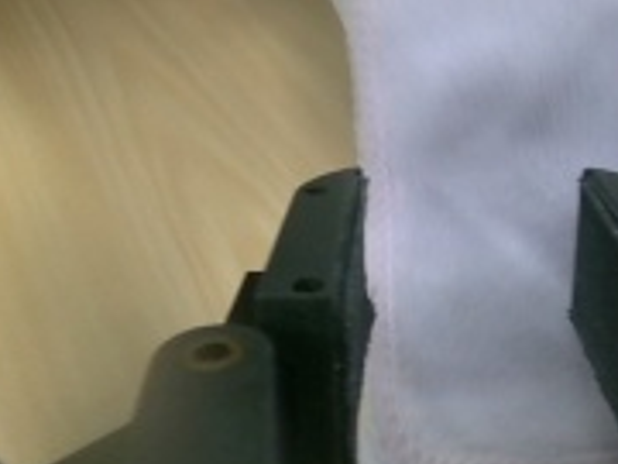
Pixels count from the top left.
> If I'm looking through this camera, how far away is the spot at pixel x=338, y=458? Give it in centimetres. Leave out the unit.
7.7
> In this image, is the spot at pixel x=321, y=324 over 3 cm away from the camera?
Yes.
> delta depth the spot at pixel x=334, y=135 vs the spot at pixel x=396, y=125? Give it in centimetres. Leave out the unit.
7.3
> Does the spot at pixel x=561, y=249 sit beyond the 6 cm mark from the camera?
Yes.
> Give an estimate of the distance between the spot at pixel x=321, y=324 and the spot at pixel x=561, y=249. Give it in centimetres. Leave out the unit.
4.7
